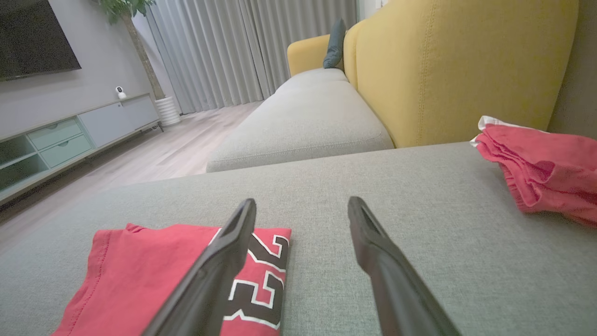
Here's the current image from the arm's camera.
Depth to the surface at (440, 207), please.
=> approx. 25.1 centimetres
From where this photo was taken, how far away is the crumpled cloth at (541, 168)?
=> approx. 19.7 centimetres
I'd like to know the distance between the folded garment at (153, 275) and the surface at (194, 167).
=> approx. 158.0 centimetres
How far is the folded garment at (153, 275) from me, looking through this camera?
=> approx. 19.9 centimetres
Along the viewing direction, how far away is the surface at (286, 255)?
=> approx. 22.3 centimetres
Give me the range from the camera to the surface at (407, 269).
=> approx. 6.9 centimetres
please estimate depth for the surface at (217, 27)
=> approx. 330.7 centimetres
How far away does the surface at (194, 167) sit from the point where this was shot?
=> approx. 163.8 centimetres
